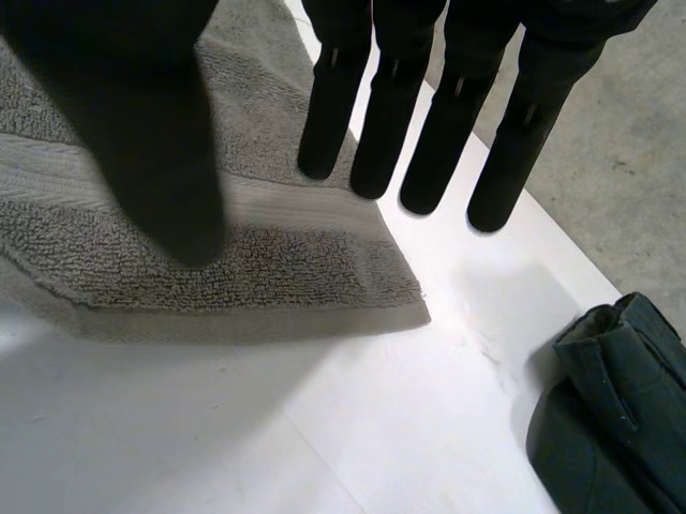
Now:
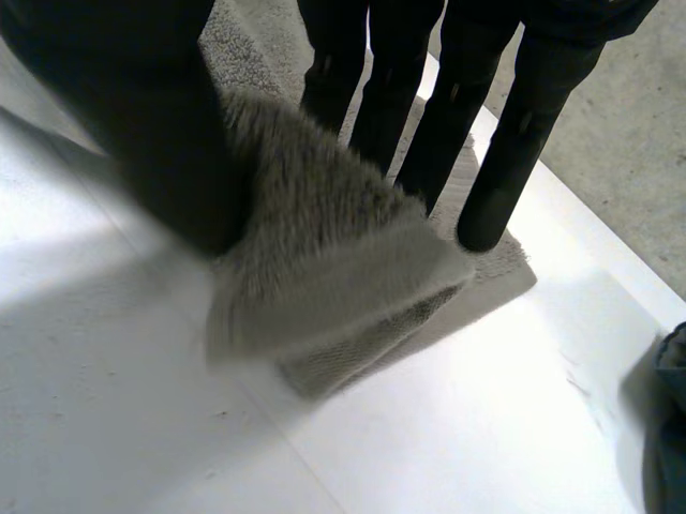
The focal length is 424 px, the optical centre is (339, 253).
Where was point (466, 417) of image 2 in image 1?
[393, 376]
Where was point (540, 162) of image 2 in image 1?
hidden
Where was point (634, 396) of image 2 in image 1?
[539, 365]
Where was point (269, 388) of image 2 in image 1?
[251, 353]
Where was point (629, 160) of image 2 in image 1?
[574, 162]
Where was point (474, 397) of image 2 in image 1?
[401, 363]
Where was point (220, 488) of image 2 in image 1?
[219, 414]
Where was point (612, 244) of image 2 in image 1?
[554, 237]
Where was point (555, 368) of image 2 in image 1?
[473, 343]
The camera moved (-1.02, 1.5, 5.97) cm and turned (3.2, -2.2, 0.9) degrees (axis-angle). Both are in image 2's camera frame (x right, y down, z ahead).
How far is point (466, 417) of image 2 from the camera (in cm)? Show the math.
Same point in image 1: (393, 376)
Lens distortion: small
With the camera's turn undone = (393, 376) rotated by (-3.2, 2.2, -0.9) degrees = (413, 402)
Disparity in x = 413 - 466 = -53 px
Pixels from centre = 413 - 339 = 74 px
Depth = (focal length * move right - pixels from centre * move ahead) / disparity = (424 * (-1.02) - 74 * 5.97) / (-53) = (-432.48 - 441.78) / (-53) = -874.26 / (-53) = 16.5 cm
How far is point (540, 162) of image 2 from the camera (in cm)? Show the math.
Same point in image 1: hidden, so can't triangulate
Depth ≈ 54.5 cm
